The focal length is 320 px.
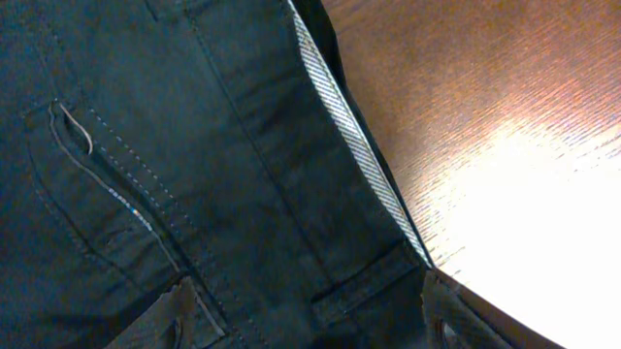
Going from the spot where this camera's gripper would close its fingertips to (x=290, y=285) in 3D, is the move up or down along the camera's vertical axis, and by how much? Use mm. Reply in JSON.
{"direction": "down", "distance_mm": 27}

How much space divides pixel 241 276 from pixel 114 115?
10.9 cm

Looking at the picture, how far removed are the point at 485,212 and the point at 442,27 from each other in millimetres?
116

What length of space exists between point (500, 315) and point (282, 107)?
0.461 ft

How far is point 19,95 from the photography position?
159 millimetres

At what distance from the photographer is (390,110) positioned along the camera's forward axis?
186 millimetres

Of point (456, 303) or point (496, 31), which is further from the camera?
point (496, 31)

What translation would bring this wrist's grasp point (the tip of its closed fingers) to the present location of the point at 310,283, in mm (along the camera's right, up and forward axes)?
(0, -26, 78)

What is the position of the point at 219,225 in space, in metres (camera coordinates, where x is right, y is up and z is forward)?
(-0.050, -0.027, 0.171)

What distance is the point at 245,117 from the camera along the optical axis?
173 mm

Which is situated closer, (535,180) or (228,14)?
(228,14)

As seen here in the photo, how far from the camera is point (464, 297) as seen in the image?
7.4 centimetres

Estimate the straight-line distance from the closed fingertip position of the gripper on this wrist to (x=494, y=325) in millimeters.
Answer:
50

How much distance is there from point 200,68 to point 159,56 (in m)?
0.022

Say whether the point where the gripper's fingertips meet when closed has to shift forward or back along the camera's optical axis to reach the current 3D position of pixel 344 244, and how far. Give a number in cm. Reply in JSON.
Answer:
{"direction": "forward", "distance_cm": 8.2}

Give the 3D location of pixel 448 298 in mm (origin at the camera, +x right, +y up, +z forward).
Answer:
(34, -31, 79)

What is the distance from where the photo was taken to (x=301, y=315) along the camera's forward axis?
0.562ft

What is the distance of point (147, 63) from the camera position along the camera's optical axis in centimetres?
16.6

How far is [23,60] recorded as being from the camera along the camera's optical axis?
0.160m

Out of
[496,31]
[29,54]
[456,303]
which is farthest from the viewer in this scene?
[496,31]

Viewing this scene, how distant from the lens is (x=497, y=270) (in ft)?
0.640

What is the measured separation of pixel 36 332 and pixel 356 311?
0.550ft

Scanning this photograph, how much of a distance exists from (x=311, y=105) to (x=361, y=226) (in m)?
0.074

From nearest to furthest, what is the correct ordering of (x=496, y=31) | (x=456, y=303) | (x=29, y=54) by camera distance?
1. (x=456, y=303)
2. (x=29, y=54)
3. (x=496, y=31)

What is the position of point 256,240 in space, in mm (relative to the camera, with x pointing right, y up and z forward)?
(-30, -36, 173)

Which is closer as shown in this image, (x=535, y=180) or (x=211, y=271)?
(x=211, y=271)

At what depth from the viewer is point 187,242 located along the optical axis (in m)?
0.168
